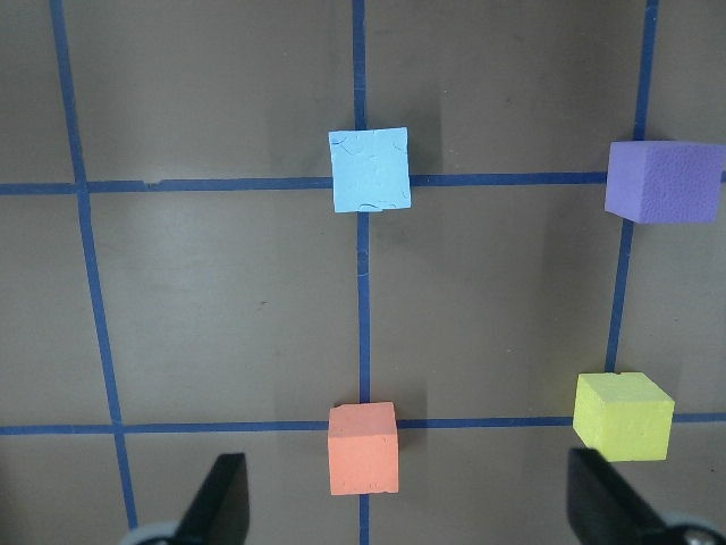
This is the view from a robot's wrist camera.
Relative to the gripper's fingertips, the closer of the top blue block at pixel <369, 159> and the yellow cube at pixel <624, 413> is the top blue block.
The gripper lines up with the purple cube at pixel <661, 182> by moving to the right.
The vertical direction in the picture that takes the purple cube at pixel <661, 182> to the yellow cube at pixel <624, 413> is down.
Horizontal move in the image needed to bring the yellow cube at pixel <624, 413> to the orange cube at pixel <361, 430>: left.
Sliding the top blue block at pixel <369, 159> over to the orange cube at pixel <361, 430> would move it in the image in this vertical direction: down.
